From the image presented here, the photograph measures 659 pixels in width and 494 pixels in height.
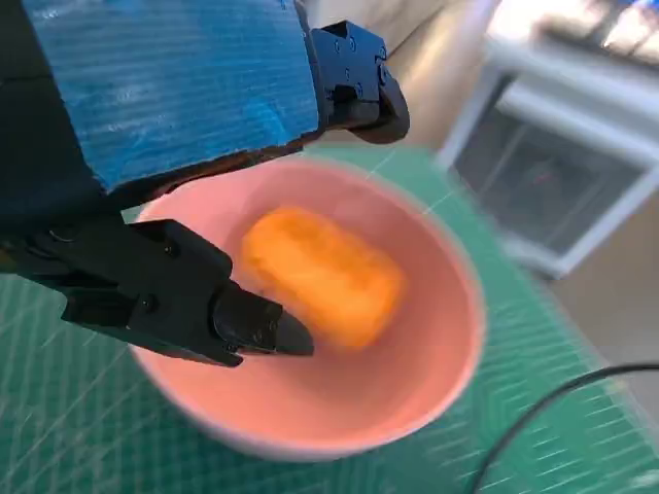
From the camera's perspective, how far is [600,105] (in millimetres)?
844

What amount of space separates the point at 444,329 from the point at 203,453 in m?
0.16

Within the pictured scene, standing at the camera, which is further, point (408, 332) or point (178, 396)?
point (408, 332)

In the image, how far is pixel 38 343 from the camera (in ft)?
0.82

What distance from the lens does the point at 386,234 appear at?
280 mm

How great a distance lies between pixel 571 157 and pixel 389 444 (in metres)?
0.94

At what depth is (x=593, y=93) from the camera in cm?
83.5

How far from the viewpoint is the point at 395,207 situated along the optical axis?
273 mm

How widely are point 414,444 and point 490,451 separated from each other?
5.5 cm

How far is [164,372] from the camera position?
171 millimetres

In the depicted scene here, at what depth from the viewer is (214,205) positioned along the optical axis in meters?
0.26

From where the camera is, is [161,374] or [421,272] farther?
[421,272]

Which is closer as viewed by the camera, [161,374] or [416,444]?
[161,374]

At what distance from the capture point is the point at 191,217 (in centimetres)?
24.7

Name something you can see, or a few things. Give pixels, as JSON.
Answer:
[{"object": "bread", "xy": [320, 274]}, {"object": "bowl", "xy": [453, 361]}]

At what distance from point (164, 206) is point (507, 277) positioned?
0.34 metres

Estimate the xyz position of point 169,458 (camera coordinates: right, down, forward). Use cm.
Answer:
(-9.0, 11.8, 22.6)

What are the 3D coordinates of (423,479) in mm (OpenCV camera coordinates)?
(60, 145, 253)
